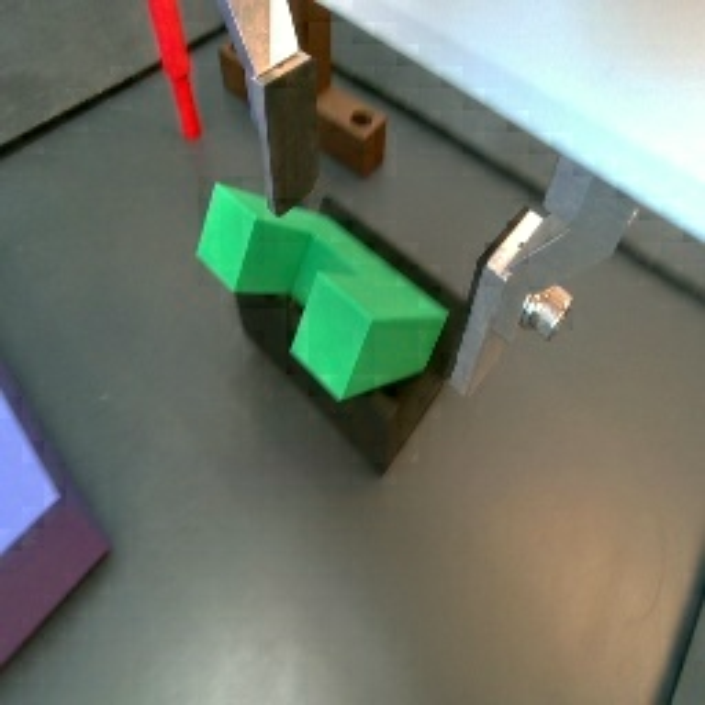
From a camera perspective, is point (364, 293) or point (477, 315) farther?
point (364, 293)

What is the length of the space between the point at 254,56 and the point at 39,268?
0.864 feet

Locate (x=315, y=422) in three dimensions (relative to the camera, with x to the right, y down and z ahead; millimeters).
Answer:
(-17, 30, 259)

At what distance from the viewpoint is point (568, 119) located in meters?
0.07

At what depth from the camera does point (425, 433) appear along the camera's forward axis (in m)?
0.26

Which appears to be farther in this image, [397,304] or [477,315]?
[397,304]

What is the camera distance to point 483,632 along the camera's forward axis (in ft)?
0.68

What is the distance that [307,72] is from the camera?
0.15 meters

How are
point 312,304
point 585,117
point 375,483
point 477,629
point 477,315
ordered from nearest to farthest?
point 585,117
point 477,315
point 312,304
point 477,629
point 375,483

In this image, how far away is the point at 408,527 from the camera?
0.23 meters

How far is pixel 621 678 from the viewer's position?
0.648ft

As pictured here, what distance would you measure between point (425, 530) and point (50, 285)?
0.29 m

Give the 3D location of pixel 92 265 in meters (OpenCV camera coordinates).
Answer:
(-0.187, -0.050, 0.318)

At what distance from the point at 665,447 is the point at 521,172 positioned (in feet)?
0.63

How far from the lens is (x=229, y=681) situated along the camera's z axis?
0.20m

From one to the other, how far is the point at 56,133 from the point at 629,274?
19.47 inches

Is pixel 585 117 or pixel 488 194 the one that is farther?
pixel 488 194

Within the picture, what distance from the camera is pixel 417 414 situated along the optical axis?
25.4cm

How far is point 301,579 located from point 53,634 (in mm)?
120

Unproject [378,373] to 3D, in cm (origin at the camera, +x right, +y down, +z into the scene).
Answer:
(1.6, 0.6, 20.5)

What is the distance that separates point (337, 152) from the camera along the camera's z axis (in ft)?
1.22

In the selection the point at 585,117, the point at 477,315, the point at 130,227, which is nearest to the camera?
the point at 585,117

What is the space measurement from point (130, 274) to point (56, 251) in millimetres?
65
